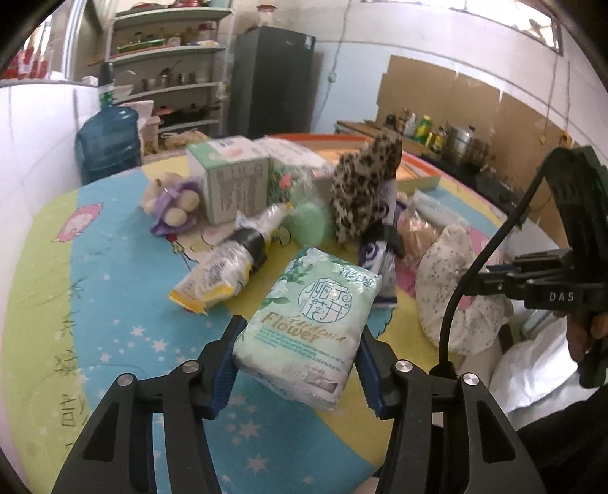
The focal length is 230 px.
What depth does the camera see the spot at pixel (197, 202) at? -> ~20.4 cm.
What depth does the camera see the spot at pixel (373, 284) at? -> ~11.6 cm.
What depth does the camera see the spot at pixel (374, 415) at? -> ~11.8 cm.
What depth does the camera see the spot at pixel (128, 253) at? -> ~18.2 cm.
